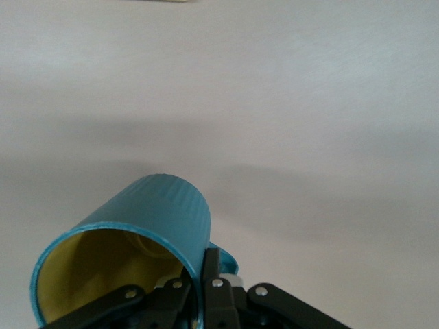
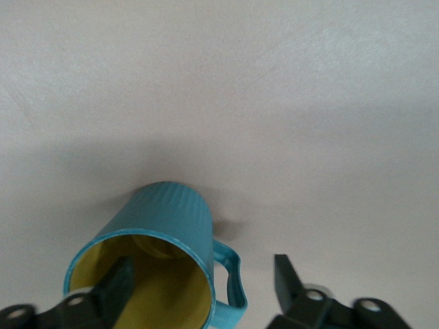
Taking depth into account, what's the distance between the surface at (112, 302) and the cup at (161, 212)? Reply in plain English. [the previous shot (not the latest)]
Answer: Straight line: 5cm.
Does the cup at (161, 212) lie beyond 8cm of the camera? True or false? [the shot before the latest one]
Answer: true
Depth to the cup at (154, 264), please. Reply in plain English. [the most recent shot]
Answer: It's about 22cm away.
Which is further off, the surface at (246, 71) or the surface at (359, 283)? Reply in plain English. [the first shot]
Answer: Farther: the surface at (359, 283)
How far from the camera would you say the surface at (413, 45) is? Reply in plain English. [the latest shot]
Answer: Estimated at 21cm.
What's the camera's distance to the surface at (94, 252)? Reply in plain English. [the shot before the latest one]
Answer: Roughly 17cm from the viewpoint.
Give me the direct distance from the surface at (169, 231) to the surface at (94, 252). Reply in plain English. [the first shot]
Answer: It comes to 8cm.
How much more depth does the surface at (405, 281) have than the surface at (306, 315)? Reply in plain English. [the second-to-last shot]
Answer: Depth difference is 25cm.
